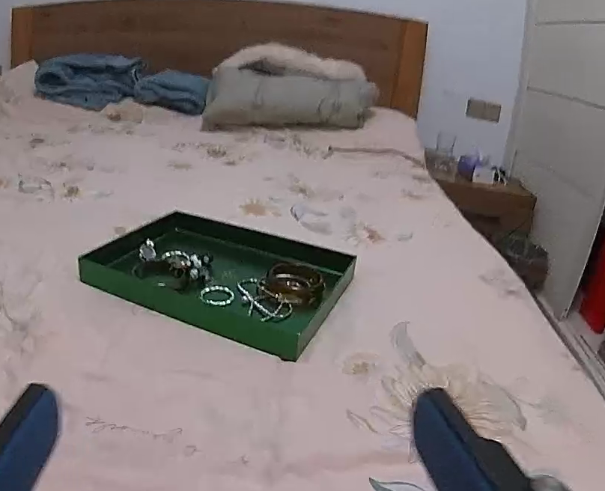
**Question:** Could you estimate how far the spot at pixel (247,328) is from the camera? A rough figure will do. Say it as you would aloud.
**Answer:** forty-six centimetres

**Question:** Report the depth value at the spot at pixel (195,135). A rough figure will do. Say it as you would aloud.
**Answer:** one hundred thirty-eight centimetres

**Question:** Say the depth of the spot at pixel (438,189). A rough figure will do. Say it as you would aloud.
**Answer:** one hundred fifteen centimetres

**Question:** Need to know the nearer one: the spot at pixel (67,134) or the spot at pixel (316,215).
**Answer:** the spot at pixel (316,215)

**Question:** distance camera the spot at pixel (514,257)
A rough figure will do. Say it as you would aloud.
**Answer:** one hundred fifty-eight centimetres

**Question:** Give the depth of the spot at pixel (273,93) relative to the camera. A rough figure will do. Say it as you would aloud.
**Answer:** one hundred thirty-nine centimetres

